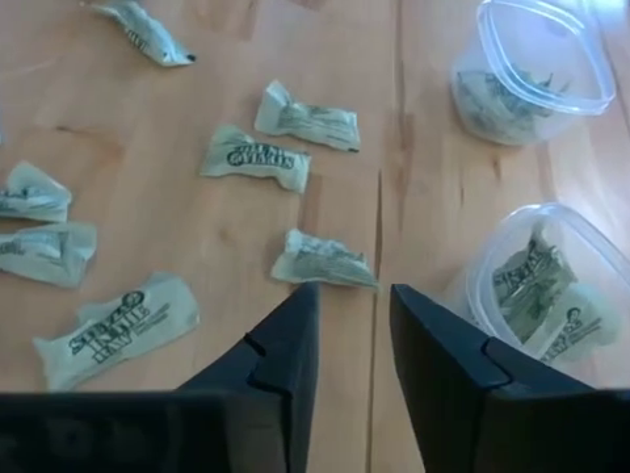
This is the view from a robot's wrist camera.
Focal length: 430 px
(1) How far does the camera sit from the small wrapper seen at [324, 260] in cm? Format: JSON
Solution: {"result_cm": 20.3}
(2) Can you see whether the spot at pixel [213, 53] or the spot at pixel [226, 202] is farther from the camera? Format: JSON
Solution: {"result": "spot at pixel [213, 53]"}
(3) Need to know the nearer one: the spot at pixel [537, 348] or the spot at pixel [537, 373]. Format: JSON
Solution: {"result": "spot at pixel [537, 373]"}
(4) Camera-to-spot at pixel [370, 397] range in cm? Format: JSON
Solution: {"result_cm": 19.4}
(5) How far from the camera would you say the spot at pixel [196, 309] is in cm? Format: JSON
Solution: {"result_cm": 18.3}
